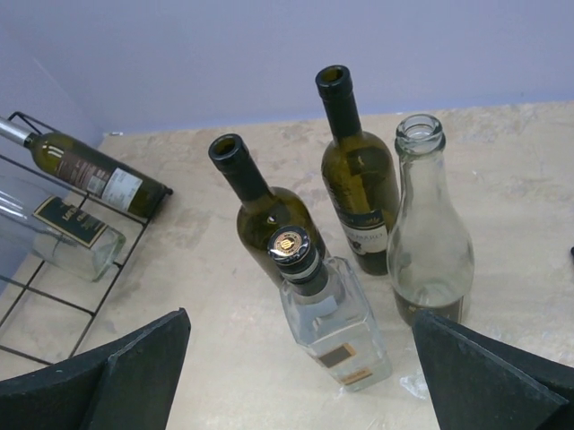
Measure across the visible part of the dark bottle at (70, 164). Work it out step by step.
Actual size ≈ 6.9 cm
Edge pixels: (62, 180), (82, 143)
Size in pixels = √((82 − 62)² + (180 − 143)²) = 42 px
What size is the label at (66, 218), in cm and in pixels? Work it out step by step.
Actual size ≈ 8.3 cm
Edge pixels: (40, 204), (98, 236)
Size in pixels = √((98 − 40)² + (236 − 204)²) = 66 px
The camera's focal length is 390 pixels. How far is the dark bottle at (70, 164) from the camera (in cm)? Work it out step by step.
Depth = focal length × actual size ÷ size in pixels = 390 × 6.9 ÷ 42 = 64.1 cm
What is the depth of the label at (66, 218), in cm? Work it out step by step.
Depth = focal length × actual size ÷ size in pixels = 390 × 8.3 ÷ 66 = 49.0 cm
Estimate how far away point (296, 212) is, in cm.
37.0
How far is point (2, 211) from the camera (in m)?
0.497
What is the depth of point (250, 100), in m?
0.760
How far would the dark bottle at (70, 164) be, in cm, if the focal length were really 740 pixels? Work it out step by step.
Depth = focal length × actual size ÷ size in pixels = 740 × 6.9 ÷ 42 = 121.6 cm
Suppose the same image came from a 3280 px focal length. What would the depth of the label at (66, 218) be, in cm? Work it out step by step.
Depth = focal length × actual size ÷ size in pixels = 3280 × 8.3 ÷ 66 = 412.5 cm
